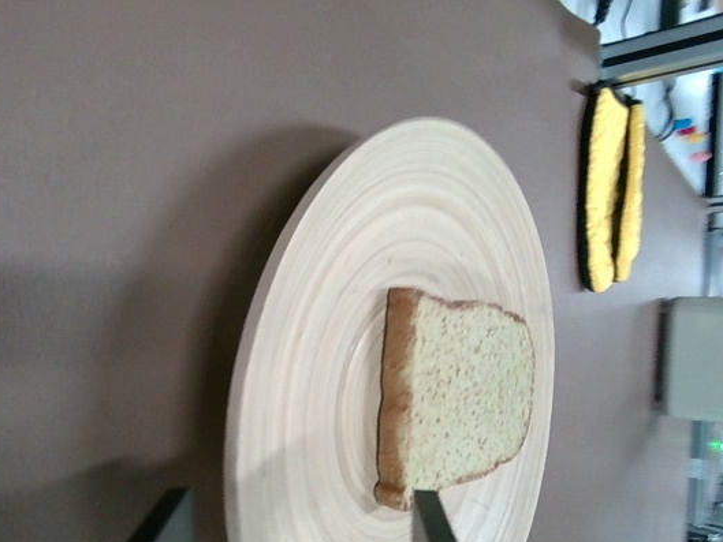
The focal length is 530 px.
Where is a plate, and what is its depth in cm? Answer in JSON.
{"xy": [304, 408], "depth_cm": 21.3}
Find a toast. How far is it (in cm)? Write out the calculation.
Pixel: (462, 388)
Opposite edges: (450, 486), (461, 301)
Span in pixels = √((461 − 450)² + (486 − 301)²) = 185 px
Real span ≈ 10.3 cm
Distance from the camera = focal length × real span ÷ span in pixels = 530 × 10.3 ÷ 185 = 29.5 cm
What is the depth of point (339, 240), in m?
0.219
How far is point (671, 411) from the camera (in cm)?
104.5
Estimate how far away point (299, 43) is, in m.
0.248
